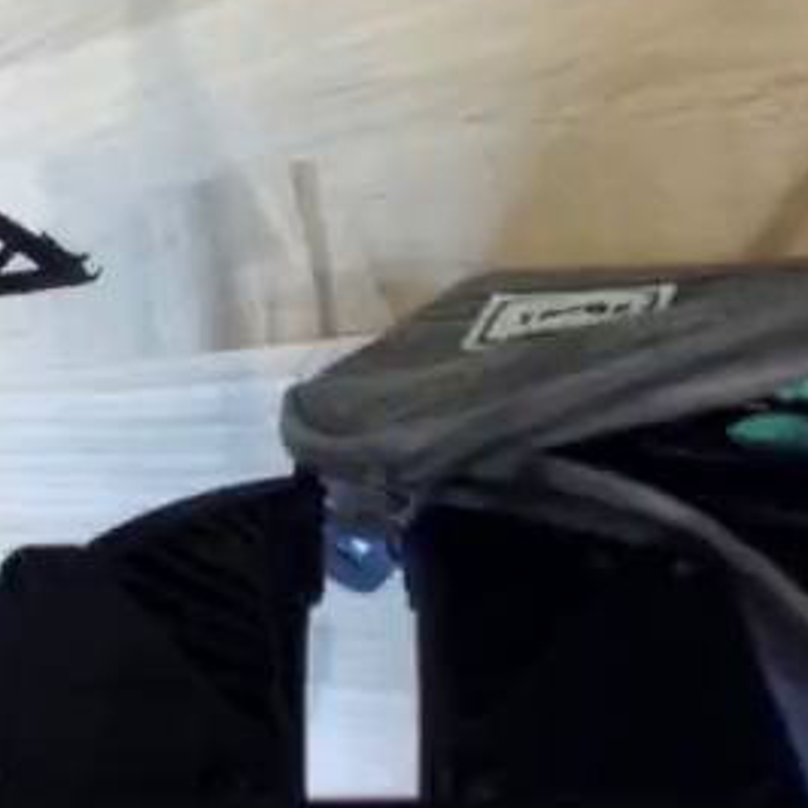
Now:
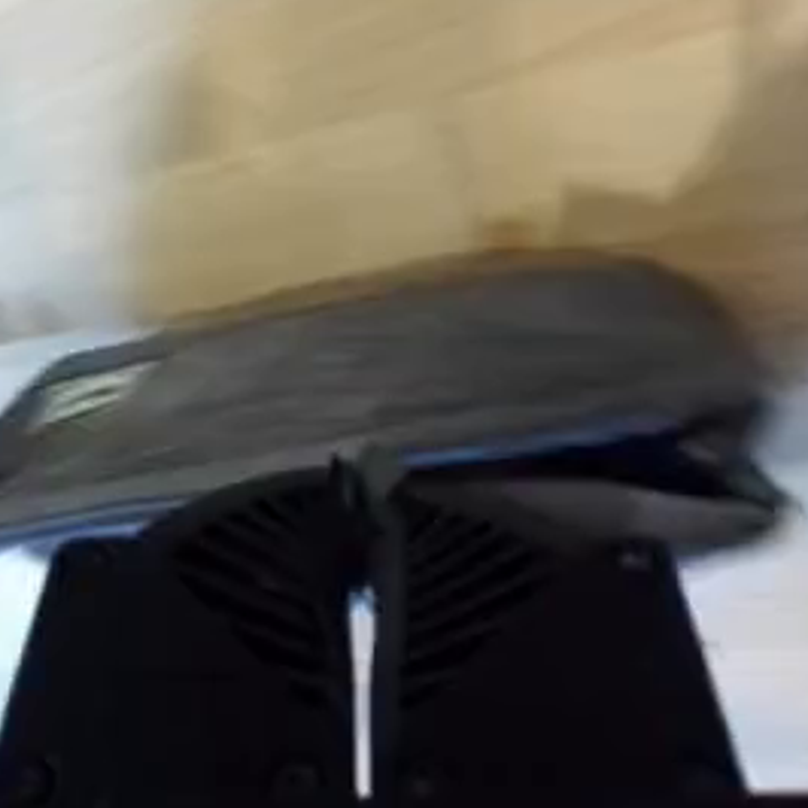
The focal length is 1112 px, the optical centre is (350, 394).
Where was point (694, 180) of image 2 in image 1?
out of view
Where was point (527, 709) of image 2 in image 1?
on the gripper
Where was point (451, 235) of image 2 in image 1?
out of view
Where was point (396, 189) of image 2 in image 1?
out of view
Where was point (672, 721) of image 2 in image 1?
on the gripper
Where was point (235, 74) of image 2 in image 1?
out of view
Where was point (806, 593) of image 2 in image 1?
out of view
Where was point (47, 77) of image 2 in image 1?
out of view
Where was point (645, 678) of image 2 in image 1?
on the gripper
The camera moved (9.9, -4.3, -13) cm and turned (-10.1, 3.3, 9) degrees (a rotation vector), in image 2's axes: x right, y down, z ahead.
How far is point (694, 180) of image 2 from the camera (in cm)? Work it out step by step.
Match in image 1: out of view, so can't triangulate
Estimated depth: about 28.0 cm
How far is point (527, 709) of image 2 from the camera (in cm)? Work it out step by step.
Match in image 1: it moves with the camera, so can't triangulate
Estimated depth: about 12.1 cm
